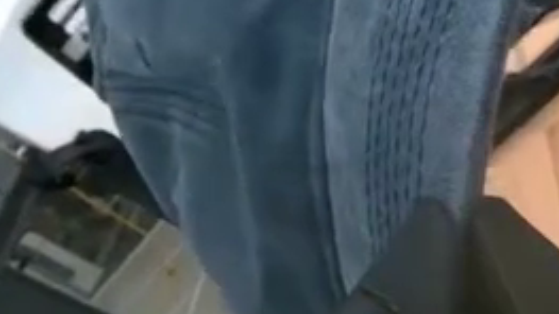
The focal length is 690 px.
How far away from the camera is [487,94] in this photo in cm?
10.5

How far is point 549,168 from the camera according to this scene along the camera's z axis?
2.356ft

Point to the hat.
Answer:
[307,24]

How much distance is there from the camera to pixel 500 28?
10.6cm

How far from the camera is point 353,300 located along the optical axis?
0.236 ft
